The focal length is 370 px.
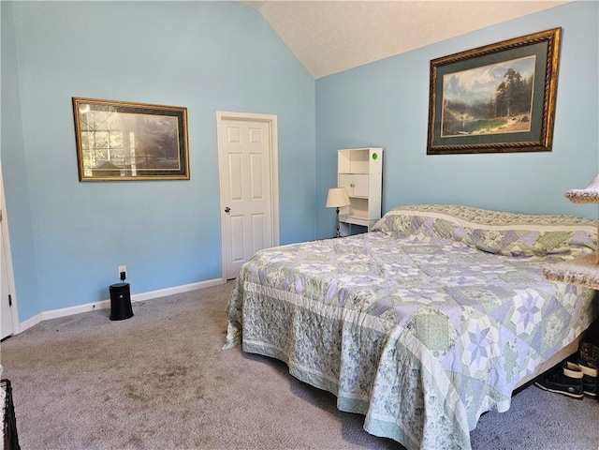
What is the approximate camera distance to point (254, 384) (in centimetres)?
227

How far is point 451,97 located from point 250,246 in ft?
9.01

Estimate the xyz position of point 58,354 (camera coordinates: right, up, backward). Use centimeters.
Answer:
(-172, -93, -268)

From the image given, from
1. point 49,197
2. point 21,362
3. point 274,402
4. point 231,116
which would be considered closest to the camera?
point 274,402

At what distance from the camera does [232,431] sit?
1860 millimetres

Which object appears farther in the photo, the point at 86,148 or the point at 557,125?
the point at 86,148

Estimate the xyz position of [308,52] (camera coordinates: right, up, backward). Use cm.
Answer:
(11, 204, -442)

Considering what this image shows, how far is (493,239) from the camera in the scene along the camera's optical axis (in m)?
2.76

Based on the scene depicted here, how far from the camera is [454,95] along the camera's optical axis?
3357 mm

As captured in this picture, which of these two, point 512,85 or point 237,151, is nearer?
point 512,85

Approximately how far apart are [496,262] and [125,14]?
12.3 ft

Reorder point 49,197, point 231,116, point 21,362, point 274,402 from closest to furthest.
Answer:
point 274,402, point 21,362, point 49,197, point 231,116

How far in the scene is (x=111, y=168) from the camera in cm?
351

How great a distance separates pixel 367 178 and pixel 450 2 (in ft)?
5.60

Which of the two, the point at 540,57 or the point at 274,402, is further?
the point at 540,57

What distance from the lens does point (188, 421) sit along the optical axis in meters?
1.94

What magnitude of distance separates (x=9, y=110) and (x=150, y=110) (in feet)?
3.63

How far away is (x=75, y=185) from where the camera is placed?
335 cm

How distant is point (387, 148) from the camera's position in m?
3.99

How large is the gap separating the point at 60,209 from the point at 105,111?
0.97 metres

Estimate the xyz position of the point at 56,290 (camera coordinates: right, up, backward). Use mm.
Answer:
(-2183, -585, -3361)

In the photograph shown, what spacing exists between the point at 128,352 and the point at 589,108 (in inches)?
145

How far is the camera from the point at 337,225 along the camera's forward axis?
14.7 ft
